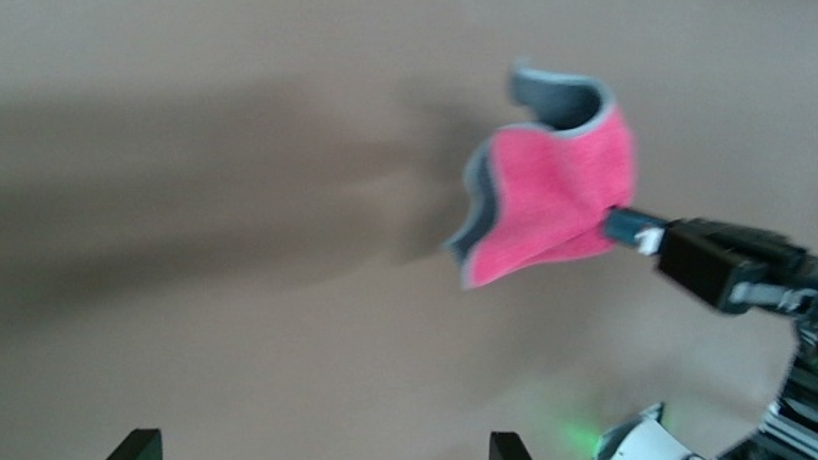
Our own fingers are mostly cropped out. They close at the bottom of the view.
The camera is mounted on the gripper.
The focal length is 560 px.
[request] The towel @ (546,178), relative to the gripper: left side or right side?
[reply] Pretty sure it's right.
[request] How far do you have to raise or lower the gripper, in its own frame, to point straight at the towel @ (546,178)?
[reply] Move the gripper 8.2 cm up.
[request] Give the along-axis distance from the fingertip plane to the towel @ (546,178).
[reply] Close to 28.8 cm.
